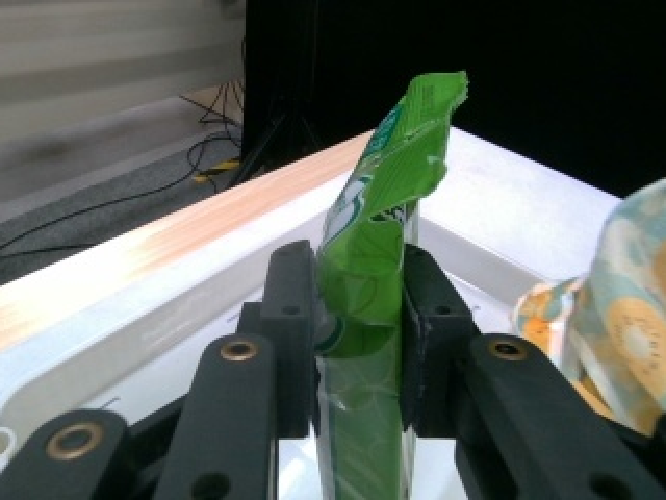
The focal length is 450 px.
The distance between the camera and the packet at column 373, row 251 comes out to eight centimetres.
The distance between the camera and pixel column 138, row 365 comes out to twenty-six centimetres.
The distance between the camera and pixel column 381, row 244 comes out to eight centimetres.
The distance between the camera and pixel column 615, row 298 comes out to twenty-four centimetres.
